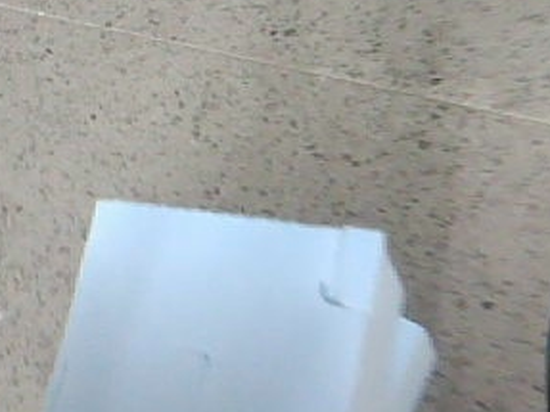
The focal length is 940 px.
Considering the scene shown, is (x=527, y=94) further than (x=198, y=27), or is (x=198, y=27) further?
(x=198, y=27)

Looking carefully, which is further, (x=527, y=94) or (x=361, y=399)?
(x=527, y=94)

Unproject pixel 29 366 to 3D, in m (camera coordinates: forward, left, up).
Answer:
(0.313, 0.081, -0.053)

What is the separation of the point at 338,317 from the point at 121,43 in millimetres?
198

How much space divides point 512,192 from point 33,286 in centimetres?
16.2

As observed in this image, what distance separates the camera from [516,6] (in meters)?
0.311

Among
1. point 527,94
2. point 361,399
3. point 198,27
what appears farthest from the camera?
point 198,27

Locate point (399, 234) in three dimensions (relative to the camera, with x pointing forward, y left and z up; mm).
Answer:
(297, -39, -9)

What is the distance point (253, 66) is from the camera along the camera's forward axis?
0.327 meters

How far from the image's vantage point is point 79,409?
0.180 m

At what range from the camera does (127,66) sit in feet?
1.109

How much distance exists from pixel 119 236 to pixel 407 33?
16.3 centimetres

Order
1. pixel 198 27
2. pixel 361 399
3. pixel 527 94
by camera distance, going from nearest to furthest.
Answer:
pixel 361 399 < pixel 527 94 < pixel 198 27

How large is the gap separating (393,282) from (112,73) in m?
0.180

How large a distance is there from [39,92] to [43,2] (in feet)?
0.122

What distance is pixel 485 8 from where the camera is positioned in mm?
313

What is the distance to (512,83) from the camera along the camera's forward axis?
303mm

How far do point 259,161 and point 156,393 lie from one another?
0.148 metres

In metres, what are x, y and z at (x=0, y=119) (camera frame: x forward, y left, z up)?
(0.343, 0.100, 0.031)

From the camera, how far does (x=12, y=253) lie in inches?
12.85

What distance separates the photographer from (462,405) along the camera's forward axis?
0.911 feet

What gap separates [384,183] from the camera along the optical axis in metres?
0.303
